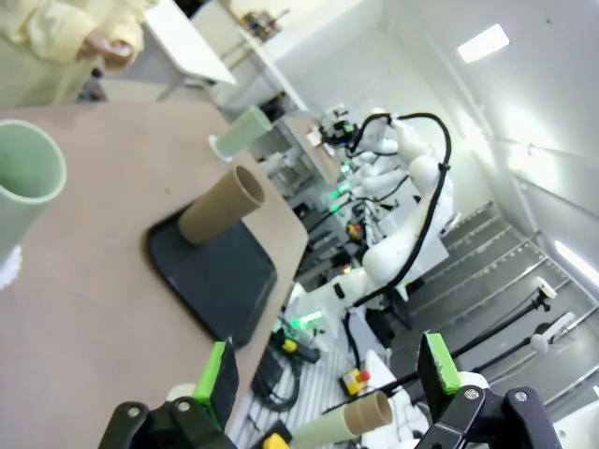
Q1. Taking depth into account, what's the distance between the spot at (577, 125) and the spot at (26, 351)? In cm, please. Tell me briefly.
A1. The spot at (26, 351) lies at a distance from the spot at (577, 125) of about 370.6 centimeters.

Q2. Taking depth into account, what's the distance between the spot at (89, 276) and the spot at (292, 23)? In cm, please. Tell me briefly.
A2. The spot at (292, 23) lies at a distance from the spot at (89, 276) of about 408.7 centimeters.

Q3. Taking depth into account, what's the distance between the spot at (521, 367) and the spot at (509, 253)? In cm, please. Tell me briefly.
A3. The spot at (509, 253) lies at a distance from the spot at (521, 367) of about 198.4 centimeters.

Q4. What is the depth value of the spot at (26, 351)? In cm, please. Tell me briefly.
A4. The spot at (26, 351) sits 25.0 centimeters from the camera.

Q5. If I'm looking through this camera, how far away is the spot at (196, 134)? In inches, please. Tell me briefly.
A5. The depth of the spot at (196, 134) is 29.0 inches.

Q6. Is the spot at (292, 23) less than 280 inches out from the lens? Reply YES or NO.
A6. YES

